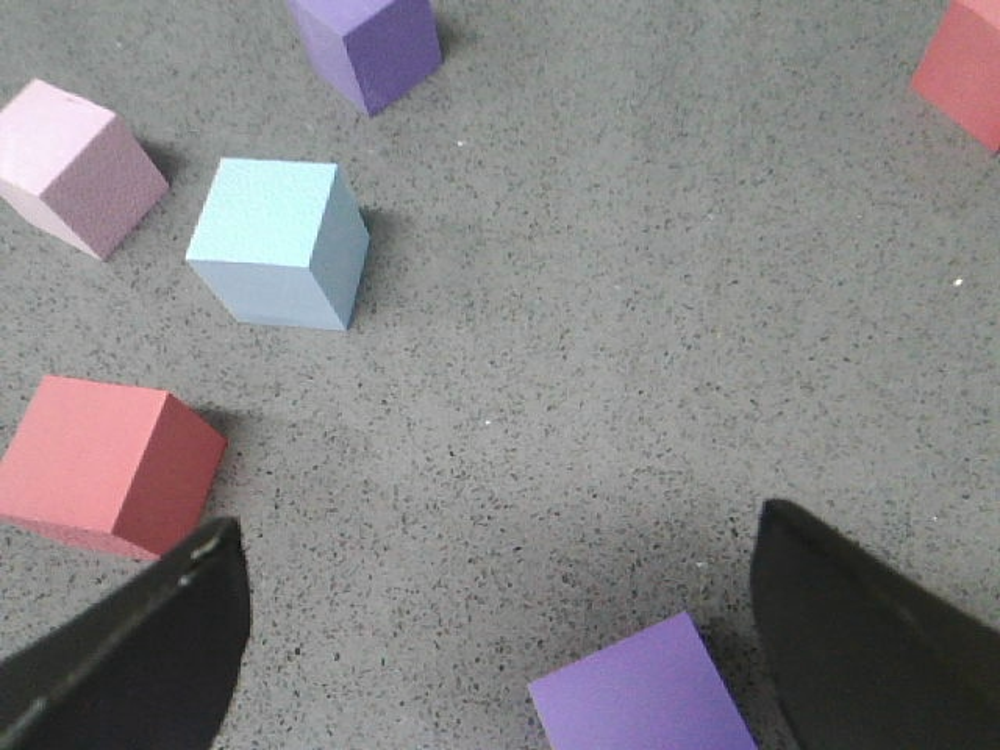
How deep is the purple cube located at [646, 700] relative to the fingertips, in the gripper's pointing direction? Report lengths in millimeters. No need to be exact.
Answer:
101 mm ahead.
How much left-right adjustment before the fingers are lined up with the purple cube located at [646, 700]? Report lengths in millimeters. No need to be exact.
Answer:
Around 46 mm to the right.
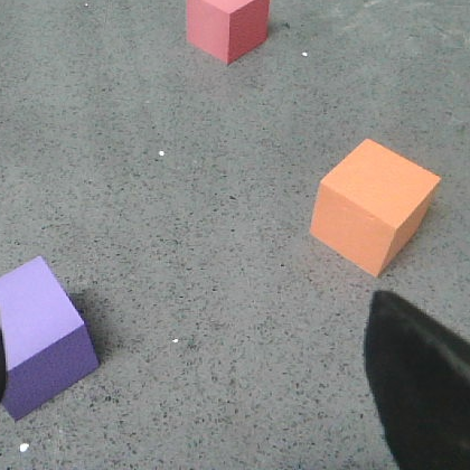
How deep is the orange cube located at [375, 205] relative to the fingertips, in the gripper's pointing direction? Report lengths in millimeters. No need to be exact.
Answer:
244 mm ahead.
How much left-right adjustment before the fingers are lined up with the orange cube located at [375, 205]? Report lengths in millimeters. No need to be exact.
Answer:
Around 125 mm to the right.
